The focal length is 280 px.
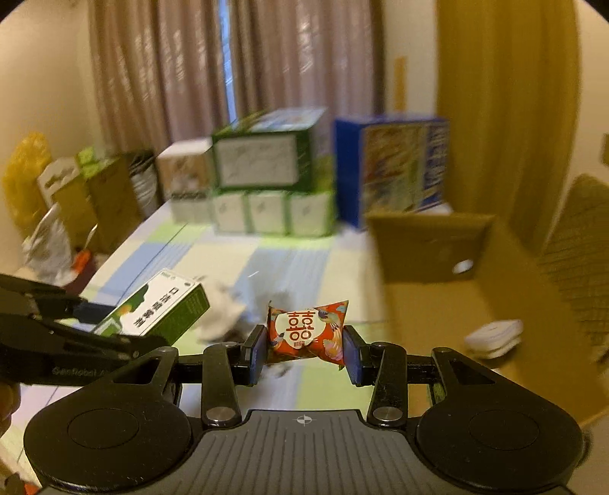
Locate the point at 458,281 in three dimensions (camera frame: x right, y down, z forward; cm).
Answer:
(27.1, 3.2, 44.9)

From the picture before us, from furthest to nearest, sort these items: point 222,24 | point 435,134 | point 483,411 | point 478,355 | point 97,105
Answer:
1. point 97,105
2. point 222,24
3. point 435,134
4. point 478,355
5. point 483,411

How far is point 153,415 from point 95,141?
2282mm

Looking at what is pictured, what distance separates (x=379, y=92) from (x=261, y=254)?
1.202 meters

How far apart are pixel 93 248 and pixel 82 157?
55.5 cm

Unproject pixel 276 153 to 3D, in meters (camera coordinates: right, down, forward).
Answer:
(-0.049, -0.202, 0.495)

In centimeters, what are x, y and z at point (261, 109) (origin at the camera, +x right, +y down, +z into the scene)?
(-22.7, -83.4, 137.9)

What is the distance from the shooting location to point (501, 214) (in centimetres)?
72.0

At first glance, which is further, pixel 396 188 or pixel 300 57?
pixel 300 57

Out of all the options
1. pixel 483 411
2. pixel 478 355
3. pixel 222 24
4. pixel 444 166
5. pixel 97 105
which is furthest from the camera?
pixel 97 105

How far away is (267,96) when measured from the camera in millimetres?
1327

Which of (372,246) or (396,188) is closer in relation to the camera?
(372,246)

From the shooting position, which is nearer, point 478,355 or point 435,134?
point 478,355

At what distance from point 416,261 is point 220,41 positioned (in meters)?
1.501

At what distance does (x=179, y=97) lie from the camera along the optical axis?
133.6 centimetres

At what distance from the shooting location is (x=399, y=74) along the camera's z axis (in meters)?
0.841

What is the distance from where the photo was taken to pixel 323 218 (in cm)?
55.8

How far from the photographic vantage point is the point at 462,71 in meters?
0.508

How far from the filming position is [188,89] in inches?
51.86

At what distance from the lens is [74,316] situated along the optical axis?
0.588 feet

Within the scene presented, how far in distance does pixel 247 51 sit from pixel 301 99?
403mm

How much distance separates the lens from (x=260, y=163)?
512 millimetres

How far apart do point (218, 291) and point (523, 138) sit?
2.820 feet
